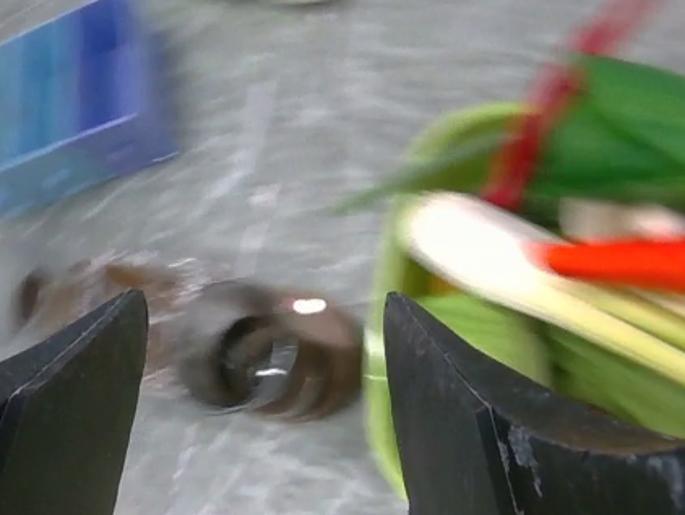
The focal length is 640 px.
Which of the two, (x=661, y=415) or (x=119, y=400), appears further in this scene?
(x=661, y=415)

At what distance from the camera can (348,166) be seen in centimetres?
55.9

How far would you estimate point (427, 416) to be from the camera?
105 mm

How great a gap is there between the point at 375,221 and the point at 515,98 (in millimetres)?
153

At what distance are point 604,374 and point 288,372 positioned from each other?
197 millimetres

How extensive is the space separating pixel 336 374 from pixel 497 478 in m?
0.41

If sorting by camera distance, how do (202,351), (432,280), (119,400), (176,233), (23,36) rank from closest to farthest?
(119,400) < (202,351) < (432,280) < (176,233) < (23,36)

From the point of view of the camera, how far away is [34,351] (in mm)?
102

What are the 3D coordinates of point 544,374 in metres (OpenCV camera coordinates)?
(0.126, 0.073, 0.416)

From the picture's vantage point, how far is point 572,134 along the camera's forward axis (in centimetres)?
37.7

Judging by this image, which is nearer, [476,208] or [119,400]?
[119,400]

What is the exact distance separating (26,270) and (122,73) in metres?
0.26

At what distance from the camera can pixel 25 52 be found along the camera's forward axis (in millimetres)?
633

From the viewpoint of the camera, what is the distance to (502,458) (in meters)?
0.07

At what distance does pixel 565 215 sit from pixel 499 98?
0.14 m

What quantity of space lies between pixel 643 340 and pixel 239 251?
32.9 cm

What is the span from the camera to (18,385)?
8.7 centimetres

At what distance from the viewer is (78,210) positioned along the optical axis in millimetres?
635

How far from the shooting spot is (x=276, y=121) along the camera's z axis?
1.957 ft

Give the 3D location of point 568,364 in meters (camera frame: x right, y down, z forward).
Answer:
(0.147, 0.069, 0.434)

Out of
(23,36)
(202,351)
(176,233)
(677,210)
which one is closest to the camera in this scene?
(677,210)

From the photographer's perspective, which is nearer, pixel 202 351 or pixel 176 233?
pixel 202 351

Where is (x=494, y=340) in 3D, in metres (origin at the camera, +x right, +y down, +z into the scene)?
(0.088, 0.048, 0.386)
